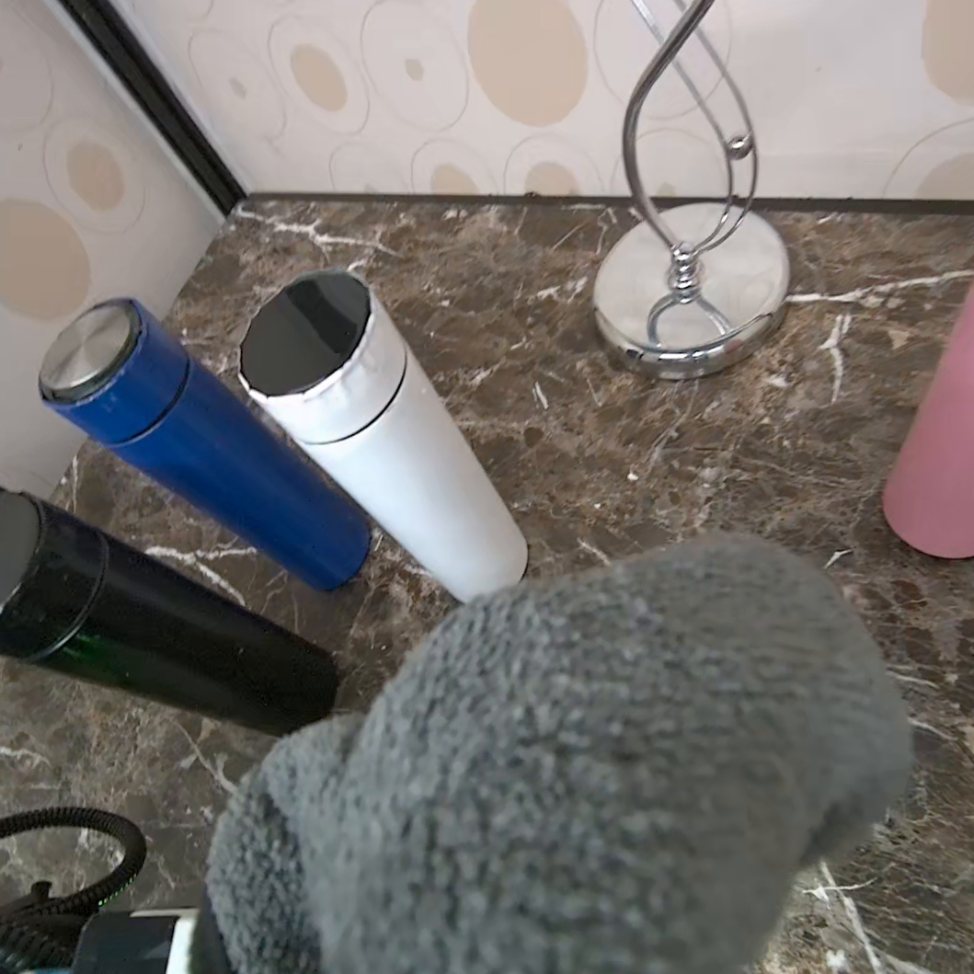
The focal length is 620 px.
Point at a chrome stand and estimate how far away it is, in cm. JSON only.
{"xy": [685, 308], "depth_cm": 44.9}
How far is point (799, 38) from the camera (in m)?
0.423
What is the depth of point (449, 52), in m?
0.526
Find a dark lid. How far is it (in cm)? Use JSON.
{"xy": [304, 331], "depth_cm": 24.6}
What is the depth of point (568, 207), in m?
0.563
